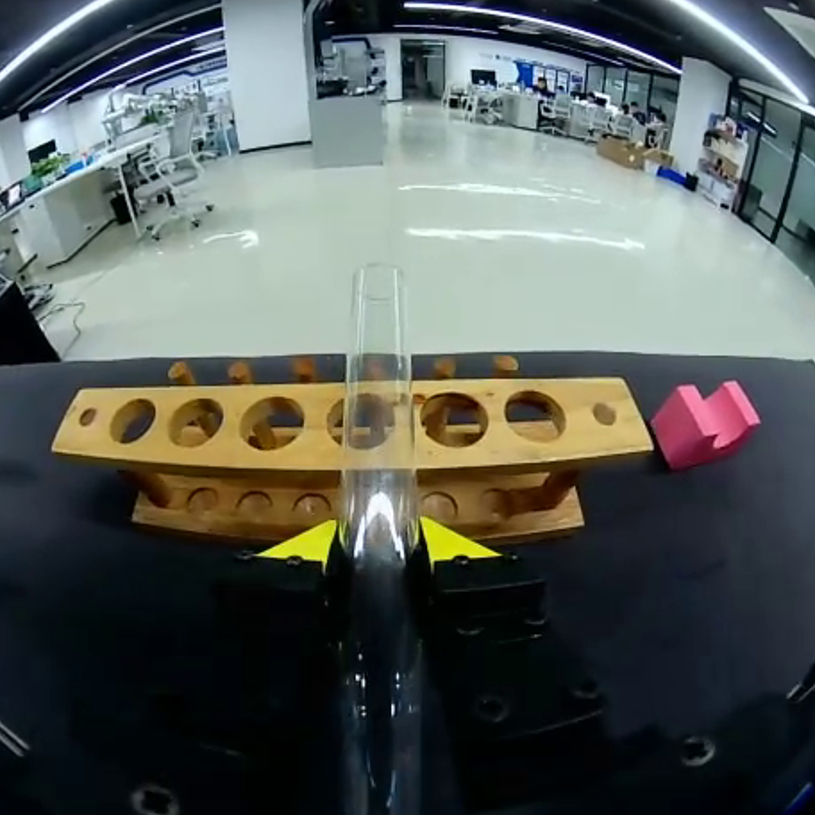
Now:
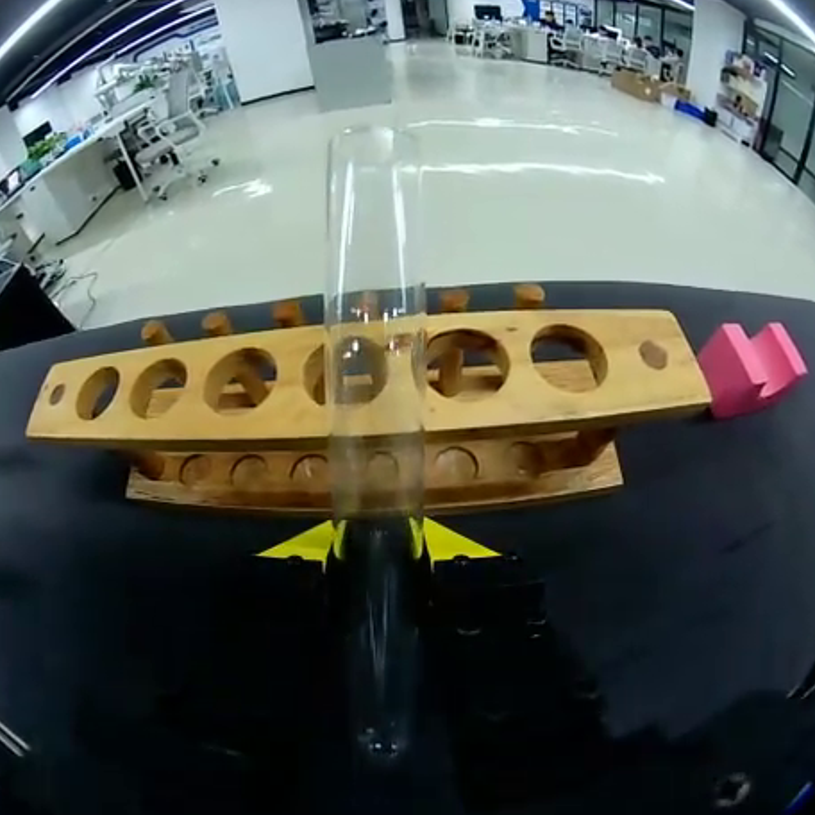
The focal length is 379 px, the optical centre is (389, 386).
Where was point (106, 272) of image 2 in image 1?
[93, 304]
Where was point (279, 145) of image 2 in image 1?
[273, 198]
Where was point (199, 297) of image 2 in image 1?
[183, 342]
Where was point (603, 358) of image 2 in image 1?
[562, 416]
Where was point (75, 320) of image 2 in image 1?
[59, 349]
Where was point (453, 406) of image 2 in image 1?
[444, 450]
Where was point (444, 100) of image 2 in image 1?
[434, 165]
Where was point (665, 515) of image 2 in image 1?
[624, 553]
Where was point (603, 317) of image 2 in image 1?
[564, 384]
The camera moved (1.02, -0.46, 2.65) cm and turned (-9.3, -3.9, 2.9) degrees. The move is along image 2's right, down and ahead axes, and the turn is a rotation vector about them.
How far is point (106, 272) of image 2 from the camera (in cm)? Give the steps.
Same point in image 1: (93, 304)
Lens distortion: too large to triangulate
Depth by eye ≈ 176.3 cm
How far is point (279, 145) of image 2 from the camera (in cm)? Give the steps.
Same point in image 1: (273, 198)
Lens distortion: too large to triangulate
Depth by eye ≈ 241.0 cm
